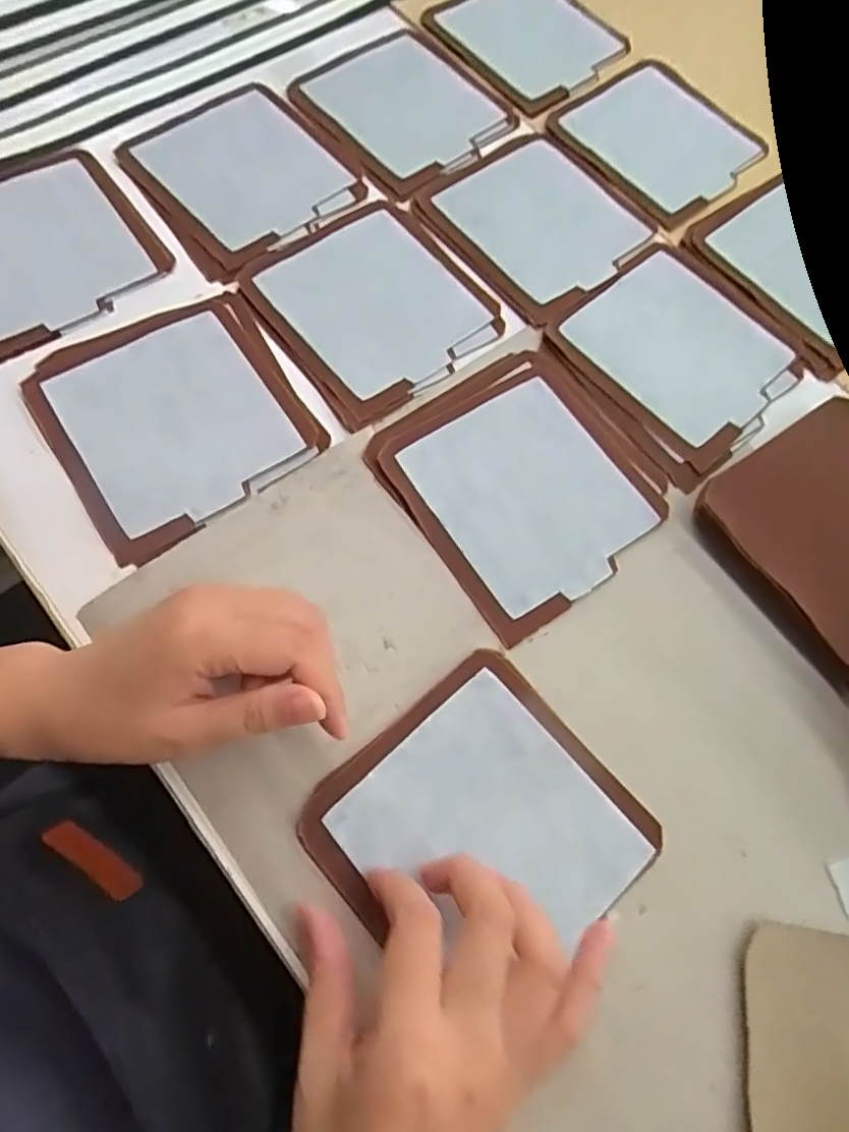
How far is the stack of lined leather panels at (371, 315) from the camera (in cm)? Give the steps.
Opposite edges: (286, 248), (402, 405)
Real span ≈ 12.3 cm
Span in pixels = √((402 - 286)² + (405 - 248)²) = 195 px
Focal length ≈ 620 px
Depth = focal length · real span / span in pixels = 620 · 12.3 / 195 = 39.1 cm
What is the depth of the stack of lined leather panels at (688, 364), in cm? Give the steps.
Opposite edges: (596, 295), (752, 419)
Real span ≈ 12.7 cm
Span in pixels = √((752 - 596)² + (419 - 295)²) = 199 px
Depth = focal length · real span / span in pixels = 620 · 12.7 / 199 = 39.6 cm
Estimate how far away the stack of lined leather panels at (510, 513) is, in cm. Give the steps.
Opposite edges: (446, 390), (598, 586)
Real span ≈ 14.2 cm
Span in pixels = √((598 - 446)² + (586 - 390)²) = 248 px
Depth = focal length · real span / span in pixels = 620 · 14.2 / 248 = 35.5 cm
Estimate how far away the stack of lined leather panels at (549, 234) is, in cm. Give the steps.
Opposite edges: (472, 172), (600, 286)
Real span ≈ 11.6 cm
Span in pixels = √((600 - 472)² + (286 - 172)²) = 171 px
Depth = focal length · real span / span in pixels = 620 · 11.6 / 171 = 42.1 cm
